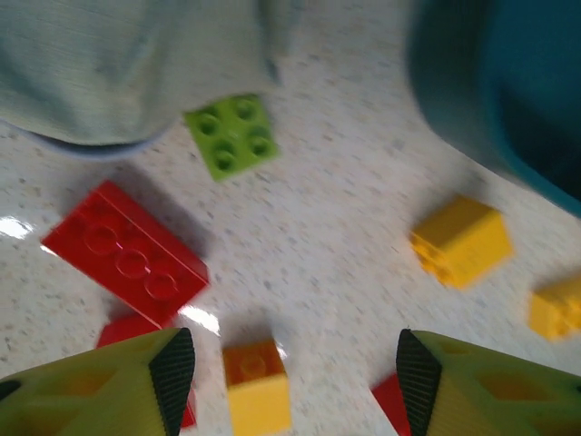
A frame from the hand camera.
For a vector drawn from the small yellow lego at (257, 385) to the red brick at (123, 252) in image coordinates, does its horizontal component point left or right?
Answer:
left
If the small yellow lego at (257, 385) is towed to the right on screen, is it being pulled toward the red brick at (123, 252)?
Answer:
no
